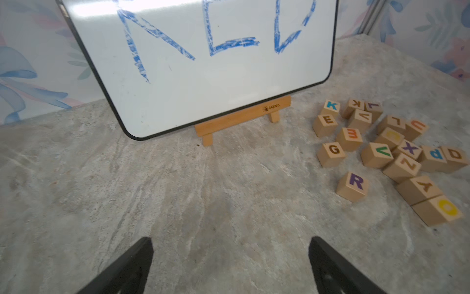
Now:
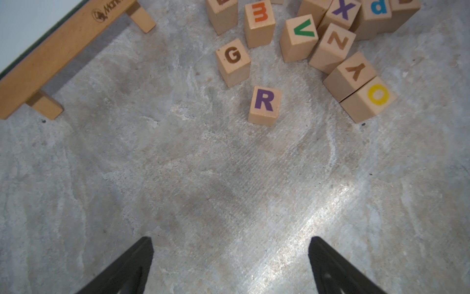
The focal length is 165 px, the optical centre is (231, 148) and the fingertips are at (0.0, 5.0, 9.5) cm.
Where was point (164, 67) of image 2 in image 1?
[280, 142]
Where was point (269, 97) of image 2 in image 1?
[360, 181]
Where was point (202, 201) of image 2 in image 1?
[295, 237]
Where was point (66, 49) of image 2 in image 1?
[244, 117]
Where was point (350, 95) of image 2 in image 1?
[422, 201]
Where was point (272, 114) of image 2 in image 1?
[362, 192]
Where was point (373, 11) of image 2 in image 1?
[432, 155]
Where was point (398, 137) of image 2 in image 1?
out of view
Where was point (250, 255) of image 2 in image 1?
out of view
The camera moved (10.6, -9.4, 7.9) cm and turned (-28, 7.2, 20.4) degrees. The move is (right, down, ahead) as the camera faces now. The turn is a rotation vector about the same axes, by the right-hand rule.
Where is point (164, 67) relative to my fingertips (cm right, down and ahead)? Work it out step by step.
Match in image 1: (280, 142)
Lens distortion: small
Corrected for the turn = (280, 142) rotated by (28, -7.2, -20.4) degrees = (243, 39)
Parallax in x = 243 - 164 = 79 px
Pixels from centre = 243 - 231 = 12 px
Depth = (focal length * move right - pixels from centre * move ahead) / parallax = (165 * 10.6 - 12 * 7.9) / 79 = (1749 - 94.8) / 79 = 1654.2 / 79 = 20.9 cm
Right of the camera ~ -8.6 cm
Down from the camera ~ -9.8 cm
From the fingertips = (right, down, depth) - fingertips = (-8.6, -9.8, 20.9) - (0.0, 5.0, 9.5) = (-8.6, -14.8, 11.4) cm
Between the fingers? no
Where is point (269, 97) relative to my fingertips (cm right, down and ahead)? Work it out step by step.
Match in image 1: (360, 181)
Lens distortion: small
Corrected for the turn = (360, 181) rotated by (28, -7.2, -20.4) degrees = (328, 56)
Parallax in x = 328 - 269 = 59 px
Pixels from centre = 328 - 231 = 97 px
Depth = (focal length * move right - pixels from centre * move ahead) / parallax = (165 * 10.6 - 97 * 7.9) / 59 = (1749 - 766.3) / 59 = 982.7 / 59 = 16.7 cm
Right of the camera ~ 3.8 cm
Down from the camera ~ -4.8 cm
From the fingertips = (right, down, depth) - fingertips = (3.8, -4.8, 16.7) - (0.0, 5.0, 9.5) = (3.8, -9.8, 7.2) cm
Between the fingers? no
